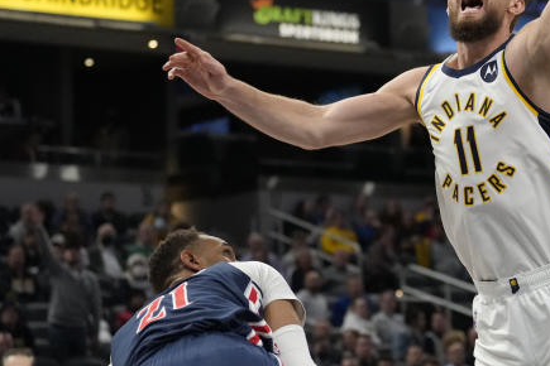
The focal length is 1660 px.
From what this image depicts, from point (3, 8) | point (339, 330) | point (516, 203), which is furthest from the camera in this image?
point (3, 8)

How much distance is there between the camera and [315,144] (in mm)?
6722

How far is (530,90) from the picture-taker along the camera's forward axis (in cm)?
599

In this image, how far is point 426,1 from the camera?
1071 inches

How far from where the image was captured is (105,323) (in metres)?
17.6

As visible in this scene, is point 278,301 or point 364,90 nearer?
point 278,301

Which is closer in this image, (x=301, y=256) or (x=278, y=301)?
(x=278, y=301)

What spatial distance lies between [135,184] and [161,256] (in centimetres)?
2118

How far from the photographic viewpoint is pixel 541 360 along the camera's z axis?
5887 mm

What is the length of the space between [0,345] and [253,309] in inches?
369

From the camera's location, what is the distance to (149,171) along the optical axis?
91.4 ft

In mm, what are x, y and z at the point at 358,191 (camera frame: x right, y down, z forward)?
(1418, 140, 28191)

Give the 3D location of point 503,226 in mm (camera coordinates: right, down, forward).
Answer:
(831, 159, 6005)

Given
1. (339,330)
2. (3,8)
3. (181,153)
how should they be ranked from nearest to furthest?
(339,330), (3,8), (181,153)

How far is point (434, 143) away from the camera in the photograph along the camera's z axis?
619 centimetres

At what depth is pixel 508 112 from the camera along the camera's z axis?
5.99 meters

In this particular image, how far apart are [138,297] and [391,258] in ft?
19.1

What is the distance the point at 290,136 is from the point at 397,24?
20.5 metres

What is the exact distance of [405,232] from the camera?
80.3 feet

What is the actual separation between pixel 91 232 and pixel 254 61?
6.91m

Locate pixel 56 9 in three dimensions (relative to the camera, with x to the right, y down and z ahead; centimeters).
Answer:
(-317, -252, 2416)

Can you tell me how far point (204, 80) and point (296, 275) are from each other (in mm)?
13156

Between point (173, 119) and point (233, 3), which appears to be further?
point (173, 119)
